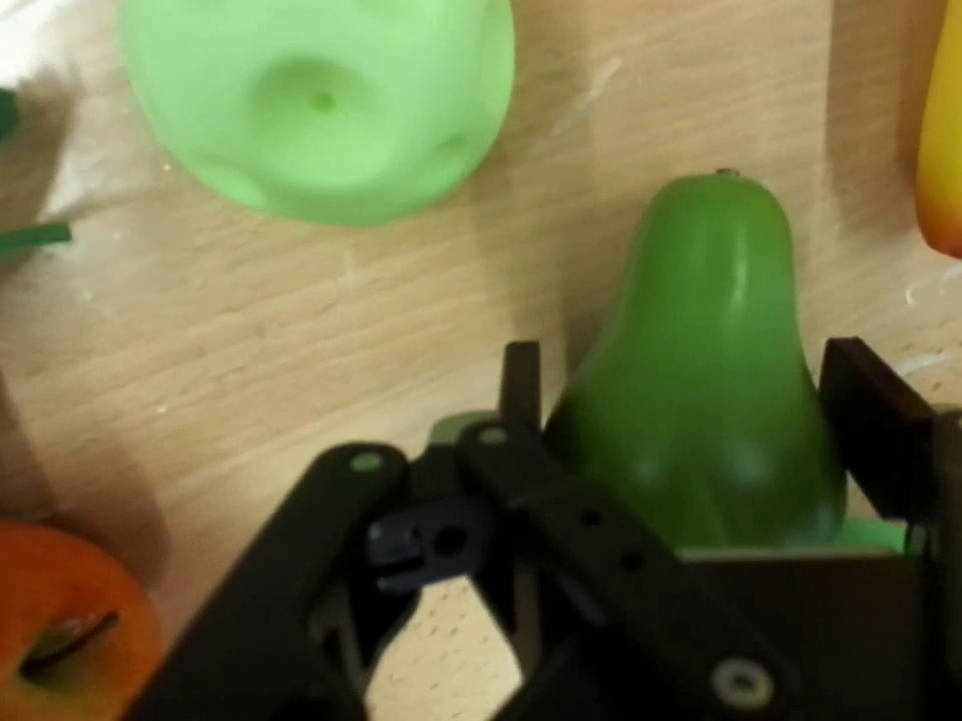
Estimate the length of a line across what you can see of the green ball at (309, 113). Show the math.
Actual size ≈ 6.2 cm
Opposite edges: (145, 113), (505, 113)
Size in the image = 505 − 145 = 360 px
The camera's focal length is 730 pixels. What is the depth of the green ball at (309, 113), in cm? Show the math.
Distance = focal length × actual size ÷ size in the image = 730 × 6.2 ÷ 360 = 12.6 cm
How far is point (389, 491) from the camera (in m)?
0.105
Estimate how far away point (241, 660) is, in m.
0.075
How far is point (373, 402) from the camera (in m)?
0.181
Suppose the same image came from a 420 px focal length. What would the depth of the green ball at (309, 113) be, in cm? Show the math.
Distance = focal length × actual size ÷ size in the image = 420 × 6.2 ÷ 360 = 7.2 cm
